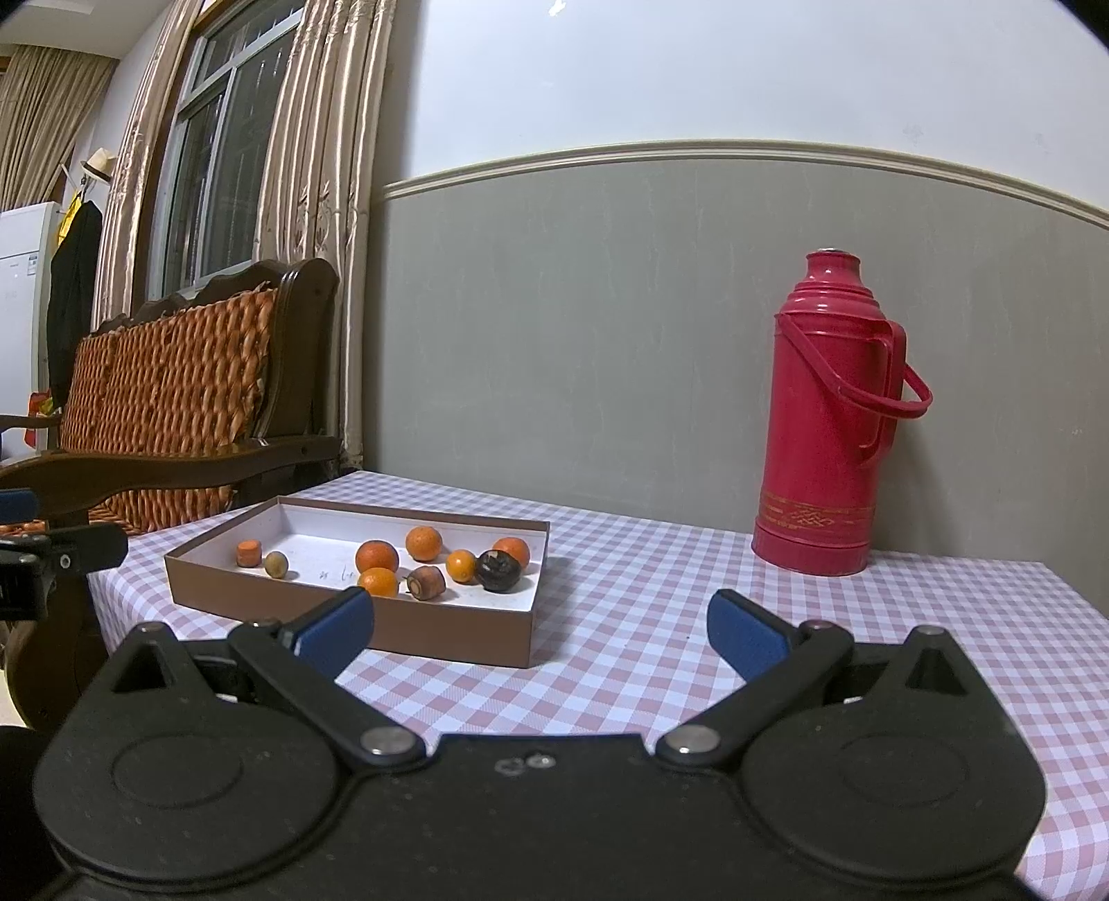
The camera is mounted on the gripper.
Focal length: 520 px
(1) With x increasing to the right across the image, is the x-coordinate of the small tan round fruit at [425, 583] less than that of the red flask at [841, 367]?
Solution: yes
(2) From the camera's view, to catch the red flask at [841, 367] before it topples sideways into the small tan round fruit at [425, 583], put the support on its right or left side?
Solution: left
